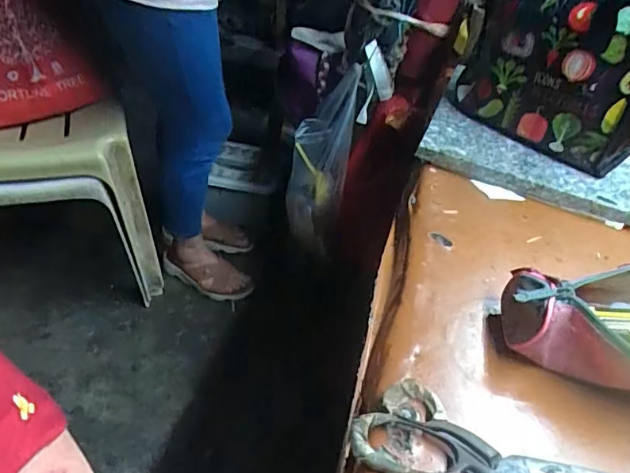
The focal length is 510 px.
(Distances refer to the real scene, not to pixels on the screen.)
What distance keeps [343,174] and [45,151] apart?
1.818ft

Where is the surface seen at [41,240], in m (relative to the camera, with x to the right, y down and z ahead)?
(-0.605, 0.010, 1.125)

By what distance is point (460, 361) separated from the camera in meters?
0.413

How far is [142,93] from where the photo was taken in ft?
3.583

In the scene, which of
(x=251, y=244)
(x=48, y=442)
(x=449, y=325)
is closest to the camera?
(x=48, y=442)

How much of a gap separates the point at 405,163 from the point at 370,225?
155 mm

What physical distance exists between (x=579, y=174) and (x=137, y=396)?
0.863 metres

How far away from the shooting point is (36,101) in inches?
36.91

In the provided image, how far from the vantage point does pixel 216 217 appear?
56.11 inches

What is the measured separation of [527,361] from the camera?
415mm

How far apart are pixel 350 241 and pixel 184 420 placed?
1.606 ft

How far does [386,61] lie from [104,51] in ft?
1.840

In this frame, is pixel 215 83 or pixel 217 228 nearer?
pixel 215 83

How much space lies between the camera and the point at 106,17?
2.851 ft

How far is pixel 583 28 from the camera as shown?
1.801 feet

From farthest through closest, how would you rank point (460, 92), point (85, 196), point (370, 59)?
1. point (85, 196)
2. point (370, 59)
3. point (460, 92)

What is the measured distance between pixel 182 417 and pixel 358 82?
2.328 feet

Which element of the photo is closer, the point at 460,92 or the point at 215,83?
the point at 460,92

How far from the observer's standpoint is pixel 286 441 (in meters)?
0.973

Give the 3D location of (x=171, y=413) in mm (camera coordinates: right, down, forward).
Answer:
(-278, 342, 986)

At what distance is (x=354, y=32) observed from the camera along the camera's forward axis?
893mm

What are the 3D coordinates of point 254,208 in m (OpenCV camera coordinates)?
(-0.157, -0.073, 1.315)

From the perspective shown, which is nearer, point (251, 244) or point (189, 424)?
point (189, 424)
